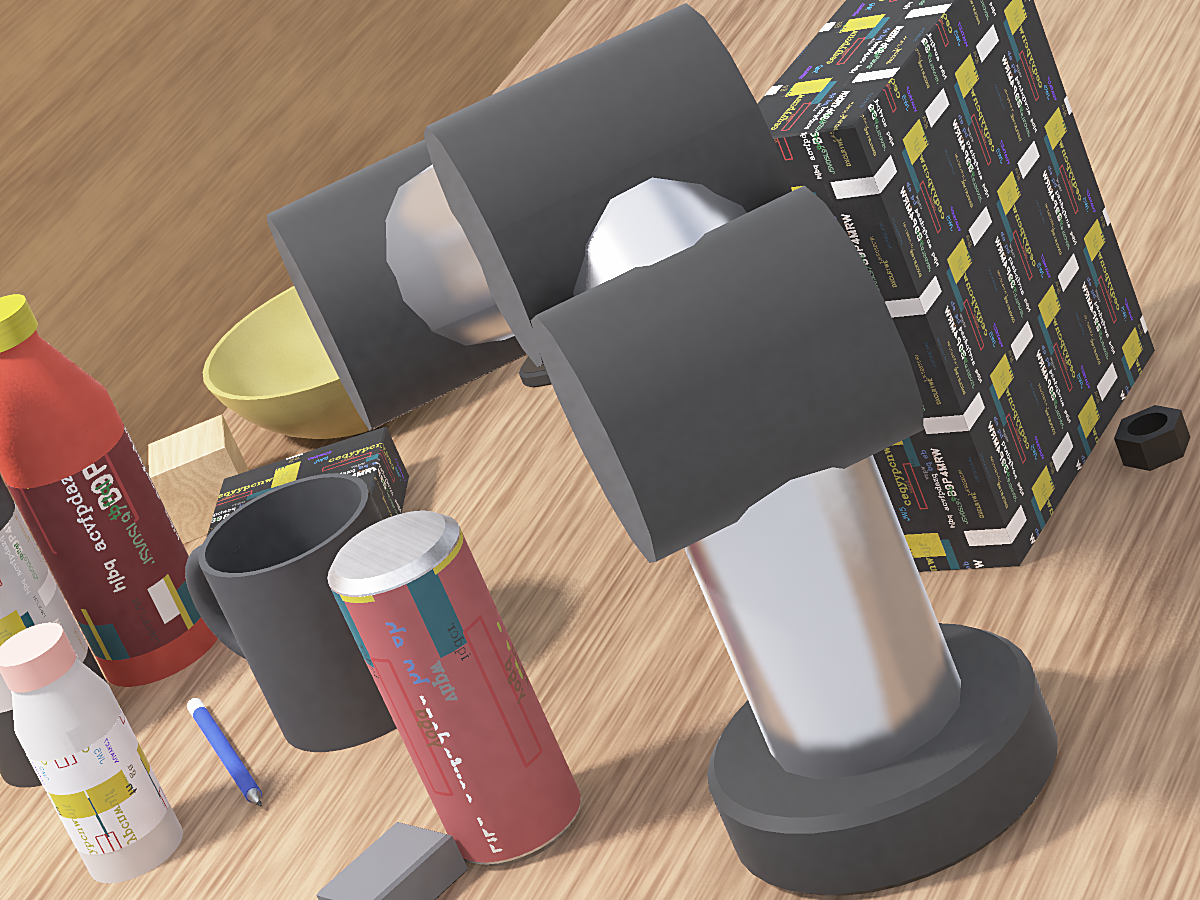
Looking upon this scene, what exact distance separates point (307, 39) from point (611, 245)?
125.4cm

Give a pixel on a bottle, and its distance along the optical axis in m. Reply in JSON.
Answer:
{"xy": [87, 757], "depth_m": 1.447}

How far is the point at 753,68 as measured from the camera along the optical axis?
79.03 inches

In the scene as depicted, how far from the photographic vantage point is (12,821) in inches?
61.22

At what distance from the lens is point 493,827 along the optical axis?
1360mm

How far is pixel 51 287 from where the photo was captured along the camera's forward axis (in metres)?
2.184

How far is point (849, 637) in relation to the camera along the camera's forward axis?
1245mm

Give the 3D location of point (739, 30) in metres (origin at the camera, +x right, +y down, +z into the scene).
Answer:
(0.080, -0.241, 2.068)

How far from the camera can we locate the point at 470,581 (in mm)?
1332

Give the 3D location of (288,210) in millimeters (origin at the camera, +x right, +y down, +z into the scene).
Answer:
(-122, -94, 1405)

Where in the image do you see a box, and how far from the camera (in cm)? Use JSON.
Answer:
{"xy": [969, 256], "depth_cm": 140.7}

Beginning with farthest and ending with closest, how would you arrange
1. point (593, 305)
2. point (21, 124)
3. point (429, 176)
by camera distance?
point (21, 124) → point (429, 176) → point (593, 305)

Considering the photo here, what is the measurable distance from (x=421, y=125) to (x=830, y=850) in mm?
1378

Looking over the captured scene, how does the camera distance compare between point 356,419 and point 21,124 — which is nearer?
point 356,419

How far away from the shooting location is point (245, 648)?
4.911ft

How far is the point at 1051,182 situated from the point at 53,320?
881 mm

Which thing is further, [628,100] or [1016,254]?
[1016,254]

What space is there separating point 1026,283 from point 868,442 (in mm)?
245

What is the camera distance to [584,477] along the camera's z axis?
1639 millimetres
